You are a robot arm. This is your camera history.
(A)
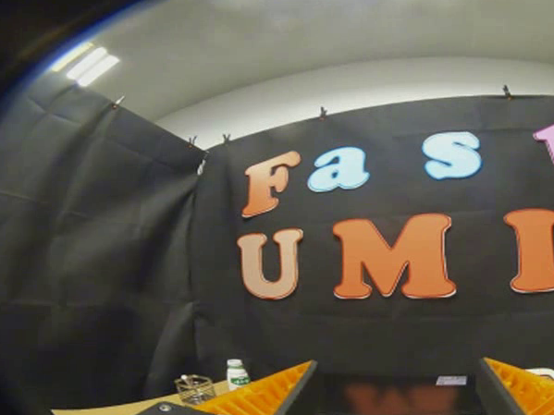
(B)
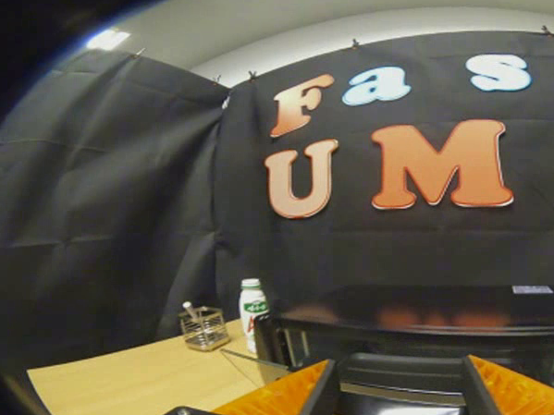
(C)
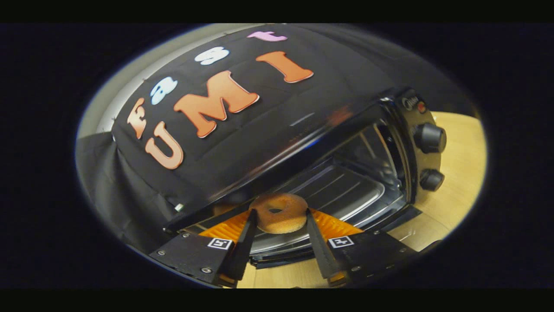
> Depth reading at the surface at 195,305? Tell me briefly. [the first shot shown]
The surface at 195,305 sits about 1.43 meters away.
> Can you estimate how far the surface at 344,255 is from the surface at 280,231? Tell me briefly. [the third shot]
Around 0.08 meters.
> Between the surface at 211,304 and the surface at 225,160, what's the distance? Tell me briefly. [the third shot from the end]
They're about 0.86 meters apart.
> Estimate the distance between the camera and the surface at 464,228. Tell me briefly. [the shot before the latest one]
Approximately 0.77 meters.
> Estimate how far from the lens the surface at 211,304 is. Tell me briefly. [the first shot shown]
Looks like 1.38 meters.
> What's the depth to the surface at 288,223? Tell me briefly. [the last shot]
About 0.12 meters.
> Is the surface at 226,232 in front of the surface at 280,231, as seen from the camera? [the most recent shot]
yes
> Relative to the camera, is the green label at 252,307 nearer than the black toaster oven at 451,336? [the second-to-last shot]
no
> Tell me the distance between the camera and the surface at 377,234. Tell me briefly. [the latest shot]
It's 0.07 meters away.
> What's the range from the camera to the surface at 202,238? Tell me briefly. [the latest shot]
It's about 0.07 meters away.
